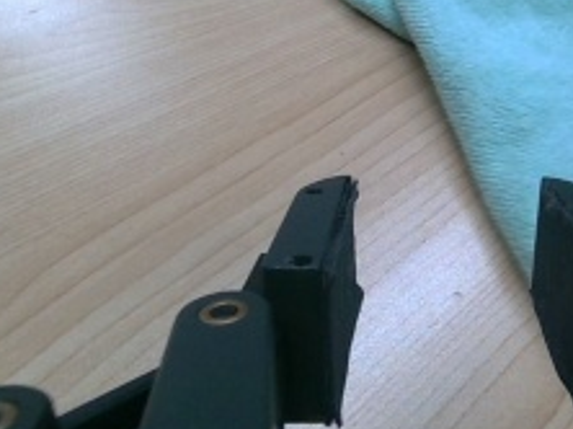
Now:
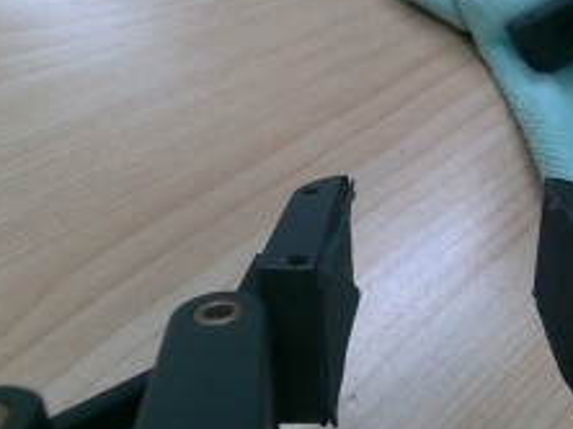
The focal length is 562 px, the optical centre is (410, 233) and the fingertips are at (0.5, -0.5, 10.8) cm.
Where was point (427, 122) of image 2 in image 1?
[367, 127]
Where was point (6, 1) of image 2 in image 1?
out of view
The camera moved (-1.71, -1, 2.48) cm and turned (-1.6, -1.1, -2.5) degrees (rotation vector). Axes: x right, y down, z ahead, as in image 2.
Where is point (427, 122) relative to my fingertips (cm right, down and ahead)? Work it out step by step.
In image 1: (367, 127)
Lens distortion: small
With the camera's turn undone = (367, 127) rotated by (1.6, 1.1, 2.5) degrees = (383, 109)
Parallax in x = 383 - 427 = -44 px
Pixels from centre = 383 - 410 = -27 px
Depth = (focal length · move right - pixels from centre · move ahead) / parallax = (562 · (-1.71) - (-27) · 2.48) / (-44) = (-961.02 - (-66.96)) / (-44) = -894.06 / (-44) = 20.3 cm
Right of the camera = (x - centre x) · depth / focal length = (427 - 410) · 20.3 / 562 = 0.6 cm
Down from the camera = (y - centre y) · depth / focal length = (122 - 233) · 20.3 / 562 = -4.0 cm
From the fingertips = (right, down, depth) - fingertips = (0.6, -4.0, 20.3) - (0.5, -0.5, 10.8) = (0.1, -3.5, 9.5) cm
Is that point where the fingertips would close? no
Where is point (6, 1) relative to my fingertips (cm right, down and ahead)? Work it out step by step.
In image 1: out of view, so can't triangulate
Estimated depth ≈ 20.4 cm
Right of the camera ≈ -14.8 cm
Down from the camera ≈ -8.5 cm
From the fingertips = (right, down, depth) - fingertips = (-14.8, -8.5, 20.4) - (0.5, -0.5, 10.8) = (-15.3, -8.0, 9.6) cm
Is that point where the fingertips would close? no
